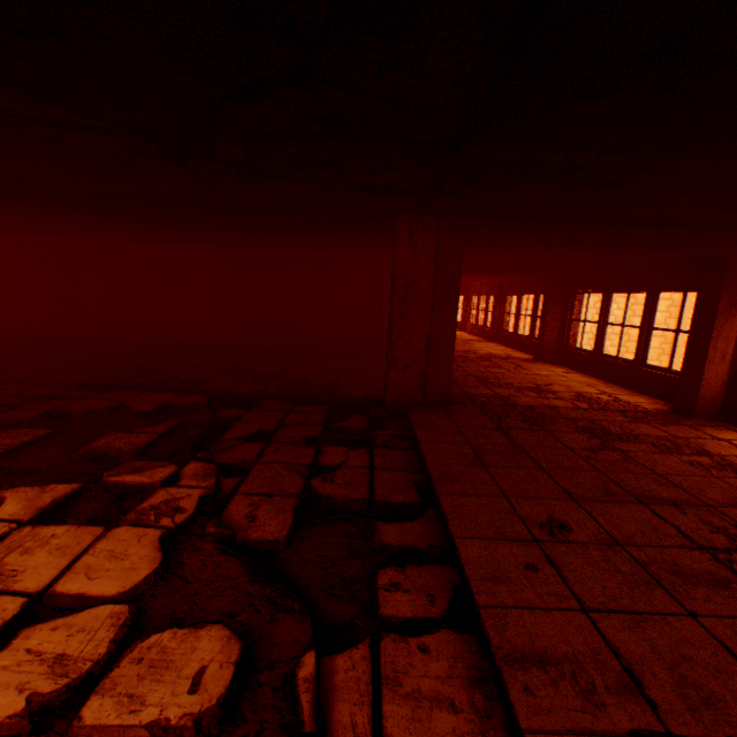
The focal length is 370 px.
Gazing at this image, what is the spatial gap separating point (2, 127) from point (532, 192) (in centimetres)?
466

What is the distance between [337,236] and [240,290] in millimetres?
4203

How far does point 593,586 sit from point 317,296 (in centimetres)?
908

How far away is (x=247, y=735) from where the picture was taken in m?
1.38

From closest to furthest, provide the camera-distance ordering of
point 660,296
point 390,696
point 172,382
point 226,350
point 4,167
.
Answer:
point 390,696, point 4,167, point 172,382, point 226,350, point 660,296

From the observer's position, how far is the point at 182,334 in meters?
10.3

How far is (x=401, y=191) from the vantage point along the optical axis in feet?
12.8

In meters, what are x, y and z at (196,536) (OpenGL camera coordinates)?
(-1.15, -1.12, -2.47)

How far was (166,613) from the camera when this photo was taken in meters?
1.88

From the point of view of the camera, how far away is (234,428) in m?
4.40

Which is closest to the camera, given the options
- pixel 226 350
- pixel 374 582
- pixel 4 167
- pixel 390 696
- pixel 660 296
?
pixel 390 696

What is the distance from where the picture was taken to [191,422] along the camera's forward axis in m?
4.62

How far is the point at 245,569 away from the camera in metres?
2.20

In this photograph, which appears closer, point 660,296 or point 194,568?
point 194,568

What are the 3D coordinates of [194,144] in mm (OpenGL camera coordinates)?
(-1454, 1866, -3070)

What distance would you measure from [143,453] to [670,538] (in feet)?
14.6

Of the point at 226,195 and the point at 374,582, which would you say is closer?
the point at 374,582

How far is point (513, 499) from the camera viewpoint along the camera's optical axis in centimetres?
294

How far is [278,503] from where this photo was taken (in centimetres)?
284

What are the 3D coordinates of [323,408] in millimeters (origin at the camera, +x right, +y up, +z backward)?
(-665, -581, -5391)

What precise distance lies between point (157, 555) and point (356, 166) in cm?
326

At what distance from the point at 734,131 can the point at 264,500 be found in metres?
4.02

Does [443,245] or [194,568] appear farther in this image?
[443,245]
